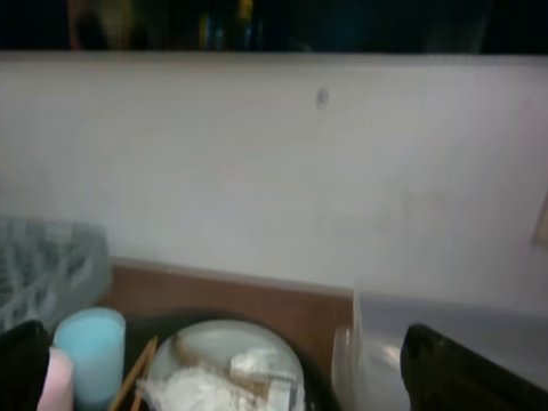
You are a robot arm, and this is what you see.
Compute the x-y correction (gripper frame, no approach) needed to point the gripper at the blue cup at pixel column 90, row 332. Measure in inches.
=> The alignment correction needed for the blue cup at pixel column 90, row 332 in the gripper's frame is 6.3 inches left and 9.9 inches down.
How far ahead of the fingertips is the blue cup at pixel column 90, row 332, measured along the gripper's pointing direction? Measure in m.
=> Moving straight along its axis, the tool tip reaches the level of the blue cup at pixel column 90, row 332 after 0.264 metres.
